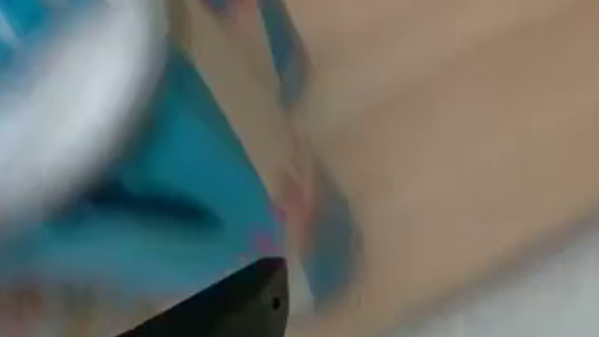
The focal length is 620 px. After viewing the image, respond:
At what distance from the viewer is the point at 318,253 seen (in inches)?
7.18

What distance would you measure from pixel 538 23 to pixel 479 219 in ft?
0.248

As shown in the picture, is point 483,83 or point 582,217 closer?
point 582,217

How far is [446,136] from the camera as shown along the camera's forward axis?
20.7 centimetres

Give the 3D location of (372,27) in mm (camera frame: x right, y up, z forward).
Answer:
(27, 52, 228)

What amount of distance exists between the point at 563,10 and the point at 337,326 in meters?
0.136

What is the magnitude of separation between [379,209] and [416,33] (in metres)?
0.067

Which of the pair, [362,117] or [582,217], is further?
[362,117]

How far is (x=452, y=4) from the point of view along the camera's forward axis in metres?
0.222

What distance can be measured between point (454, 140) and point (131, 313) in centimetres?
11.5

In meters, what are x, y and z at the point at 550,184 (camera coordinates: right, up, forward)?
(0.082, -0.005, 0.192)

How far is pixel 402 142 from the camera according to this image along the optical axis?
8.29 inches

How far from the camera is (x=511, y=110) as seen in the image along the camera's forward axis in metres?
0.204

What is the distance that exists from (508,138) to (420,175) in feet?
0.106

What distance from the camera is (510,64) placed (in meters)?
0.209

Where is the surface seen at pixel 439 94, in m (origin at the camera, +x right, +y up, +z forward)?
(0.049, 0.026, 0.213)

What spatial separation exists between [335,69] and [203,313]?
153 mm

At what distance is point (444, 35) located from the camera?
0.719ft

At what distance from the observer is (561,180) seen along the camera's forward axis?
0.629 feet

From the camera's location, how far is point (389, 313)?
0.636 ft
